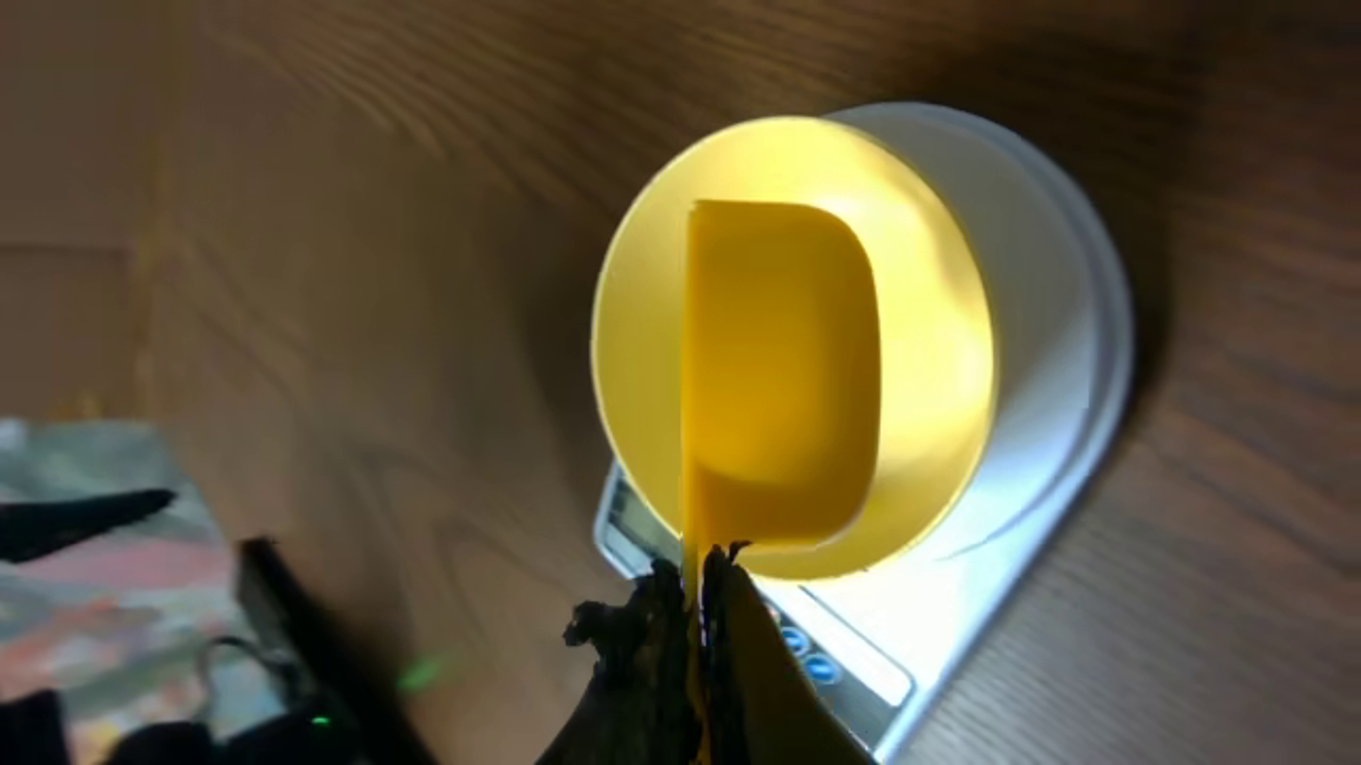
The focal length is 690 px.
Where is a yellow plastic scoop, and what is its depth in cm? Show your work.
Pixel: (781, 311)
Opposite edges: (780, 205), (780, 547)
Size in pixels = 547 - 205 = 342 px
Physical size ≈ 5.6 cm
Distance from the camera = focal length * physical size / size in pixels = 690 * 5.6 / 342 = 11.3 cm
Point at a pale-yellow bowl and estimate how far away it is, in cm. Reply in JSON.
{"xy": [804, 160], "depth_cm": 17.3}
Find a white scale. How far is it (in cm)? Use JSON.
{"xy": [881, 627], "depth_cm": 22.9}
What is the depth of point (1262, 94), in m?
0.176
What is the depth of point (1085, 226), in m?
0.182
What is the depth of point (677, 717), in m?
0.064
